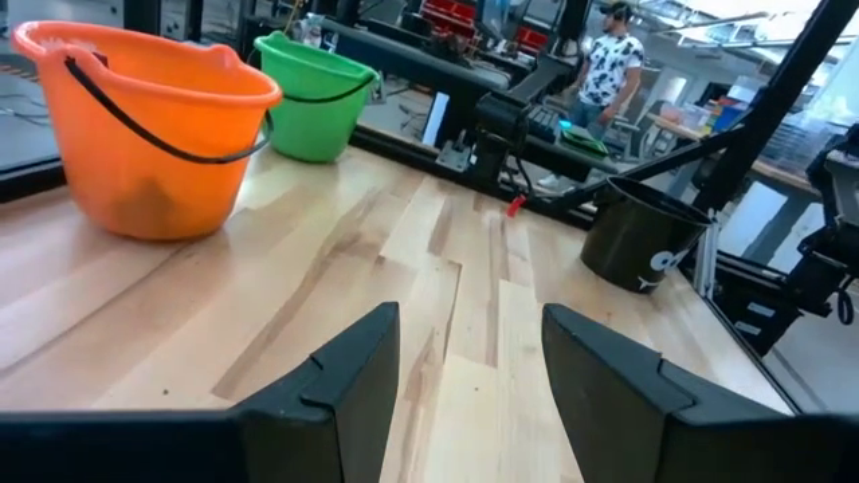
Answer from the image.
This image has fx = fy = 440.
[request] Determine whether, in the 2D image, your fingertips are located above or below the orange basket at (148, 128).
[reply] Below.
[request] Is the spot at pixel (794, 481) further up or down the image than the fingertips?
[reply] Down.
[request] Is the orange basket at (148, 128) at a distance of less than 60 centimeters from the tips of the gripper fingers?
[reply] Yes.
